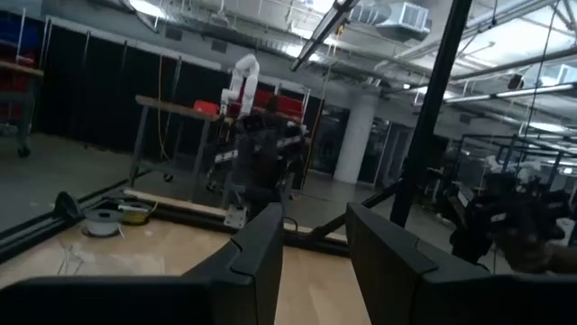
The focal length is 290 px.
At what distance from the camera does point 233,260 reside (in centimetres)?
6.4

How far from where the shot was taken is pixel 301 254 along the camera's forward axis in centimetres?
72.1

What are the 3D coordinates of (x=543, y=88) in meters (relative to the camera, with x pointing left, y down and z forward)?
(-3.422, -1.047, 3.910)

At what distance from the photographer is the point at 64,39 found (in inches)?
152.32

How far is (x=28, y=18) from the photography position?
12.232 feet

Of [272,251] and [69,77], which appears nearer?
[272,251]

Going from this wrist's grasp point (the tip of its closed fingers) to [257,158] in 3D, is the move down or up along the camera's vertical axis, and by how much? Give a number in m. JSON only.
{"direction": "up", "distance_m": 0.032}

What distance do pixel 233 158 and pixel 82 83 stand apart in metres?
4.463

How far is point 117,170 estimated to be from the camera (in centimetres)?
352.9

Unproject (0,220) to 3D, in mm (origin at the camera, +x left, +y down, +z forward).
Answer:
(1841, 351, 1835)

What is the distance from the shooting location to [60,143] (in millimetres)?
4073

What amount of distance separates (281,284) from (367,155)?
16.208 feet

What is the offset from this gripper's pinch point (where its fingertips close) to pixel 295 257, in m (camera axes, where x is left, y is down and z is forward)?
(-0.001, 0.198, 0.577)

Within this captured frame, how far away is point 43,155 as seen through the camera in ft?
10.980

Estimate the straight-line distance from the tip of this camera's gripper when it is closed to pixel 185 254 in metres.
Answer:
0.536

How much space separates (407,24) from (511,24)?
1266mm

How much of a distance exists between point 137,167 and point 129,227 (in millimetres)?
2296

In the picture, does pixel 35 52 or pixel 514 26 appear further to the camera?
pixel 35 52

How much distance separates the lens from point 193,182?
2.950 meters

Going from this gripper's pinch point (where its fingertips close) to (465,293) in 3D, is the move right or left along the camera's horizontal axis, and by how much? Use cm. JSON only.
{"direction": "right", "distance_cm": 1.8}

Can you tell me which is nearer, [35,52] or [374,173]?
[35,52]

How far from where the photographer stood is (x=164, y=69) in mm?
3940

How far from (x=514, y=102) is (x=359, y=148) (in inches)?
100.41

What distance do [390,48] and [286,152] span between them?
4504 mm

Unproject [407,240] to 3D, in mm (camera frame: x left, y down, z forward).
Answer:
(-30, 19, 75)

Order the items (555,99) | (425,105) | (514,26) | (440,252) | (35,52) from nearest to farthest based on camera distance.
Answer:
(440,252) < (425,105) < (514,26) < (35,52) < (555,99)

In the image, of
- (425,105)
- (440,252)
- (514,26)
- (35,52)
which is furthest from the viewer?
(35,52)
